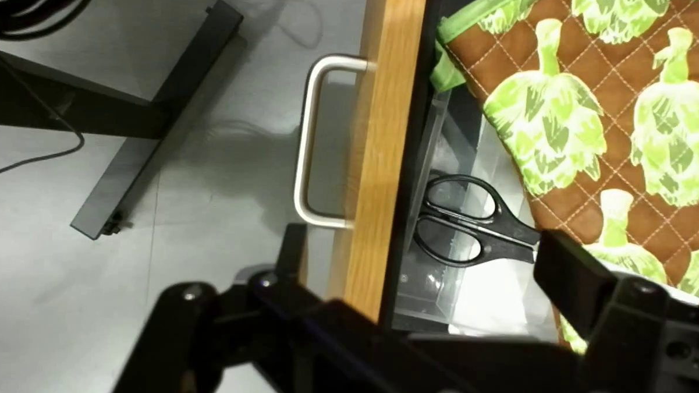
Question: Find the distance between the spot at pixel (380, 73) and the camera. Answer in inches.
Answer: Approx. 7.6 in.

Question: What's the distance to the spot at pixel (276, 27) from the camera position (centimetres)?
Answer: Approx. 101.5 cm.

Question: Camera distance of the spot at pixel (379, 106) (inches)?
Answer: Approx. 7.6 in.

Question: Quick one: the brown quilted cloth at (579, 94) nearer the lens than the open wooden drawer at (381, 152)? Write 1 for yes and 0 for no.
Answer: 0

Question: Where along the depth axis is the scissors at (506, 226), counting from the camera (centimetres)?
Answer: Approx. 25.7 cm.

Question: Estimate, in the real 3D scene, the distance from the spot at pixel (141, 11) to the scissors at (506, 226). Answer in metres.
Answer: Approx. 1.002 m.

